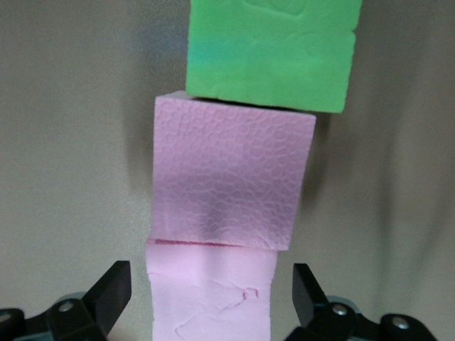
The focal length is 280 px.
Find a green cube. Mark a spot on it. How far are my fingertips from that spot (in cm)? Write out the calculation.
Where the fingertips would meet: pixel (212, 277), depth ≈ 16.4 cm
Green cube: pixel (259, 52), depth ≈ 9.6 cm
Ahead = object depth - fingertip depth = 9.6 - 16.4 = -6.8 cm
Right of the fingertips ≈ 2.1 cm
Down from the fingertips ≈ -10.4 cm
Distance = √(ahead² + right² + down²) = √((-6.8)² + 2.1² + (-10.4)²) = 12.6 cm
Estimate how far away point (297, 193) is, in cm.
11.0
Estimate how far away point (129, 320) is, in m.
0.21
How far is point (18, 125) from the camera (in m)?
0.16
